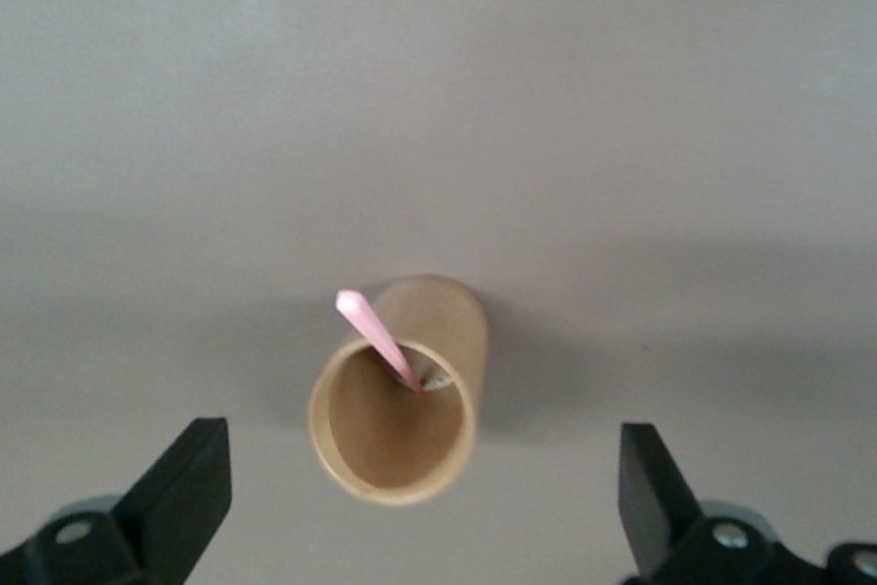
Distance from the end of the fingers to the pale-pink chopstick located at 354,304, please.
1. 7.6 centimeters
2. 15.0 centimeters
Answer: 1
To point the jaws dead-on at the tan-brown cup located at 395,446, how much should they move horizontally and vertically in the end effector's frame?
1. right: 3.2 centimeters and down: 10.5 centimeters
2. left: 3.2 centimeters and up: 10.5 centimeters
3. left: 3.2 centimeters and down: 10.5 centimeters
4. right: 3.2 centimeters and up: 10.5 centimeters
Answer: 3
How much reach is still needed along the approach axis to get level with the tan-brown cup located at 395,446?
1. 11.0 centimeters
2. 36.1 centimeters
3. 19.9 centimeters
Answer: 3
